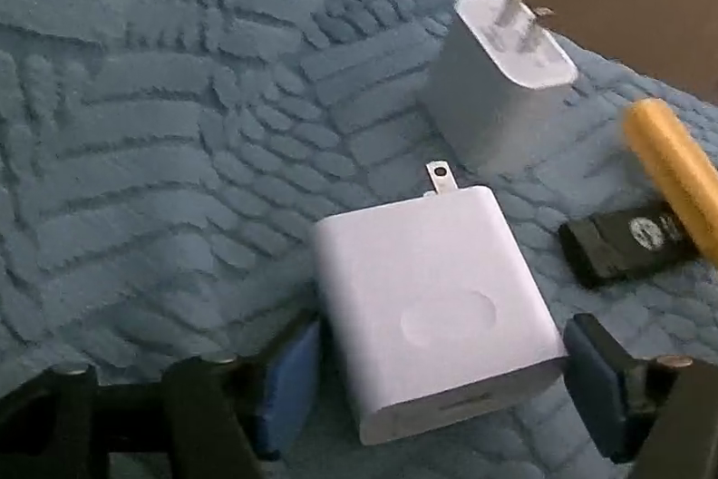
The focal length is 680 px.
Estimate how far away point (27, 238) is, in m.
0.113
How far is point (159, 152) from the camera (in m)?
0.160
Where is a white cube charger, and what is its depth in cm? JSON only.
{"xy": [446, 330], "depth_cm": 13.9}
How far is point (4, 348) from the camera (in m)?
0.106
